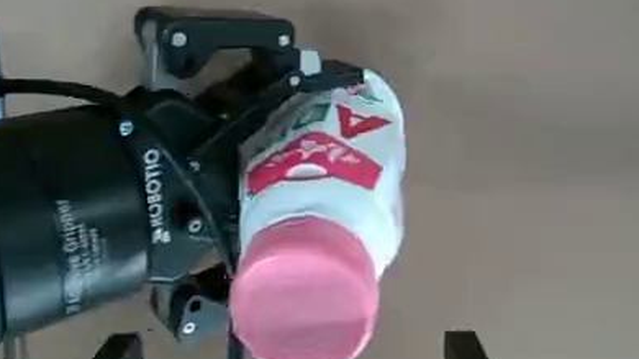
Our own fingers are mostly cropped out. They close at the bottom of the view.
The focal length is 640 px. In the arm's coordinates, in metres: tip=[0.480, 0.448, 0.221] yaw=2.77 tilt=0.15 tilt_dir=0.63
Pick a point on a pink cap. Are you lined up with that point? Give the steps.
Pink cap: pixel (305, 300)
Spot straight below the gripper: (305, 317)
Error right in the image ~ -0.001 m
Error up in the image ~ 0.005 m
Image right, in the arm's axes = (cos(yaw), sin(yaw)) = (cos(2.77), sin(2.77)) = (-0.932, 0.363)
Image up, in the arm's axes = (-sin(yaw), cos(yaw)) = (-0.363, -0.932)
Move = error right * image right + error up * image up = -0.001 * (-0.932, 0.363) + 0.005 * (-0.363, -0.932) = (-0.001, -0.005) m
New position = tip + move = (0.480, 0.448) + (-0.001, -0.005) = (0.479, 0.443) m
Distance to move = sqrt((-0.001)**2 + (-0.005)**2) = 0.005 m
Lined up (within 0.02 m)? 0.005 < 0.02, so yes
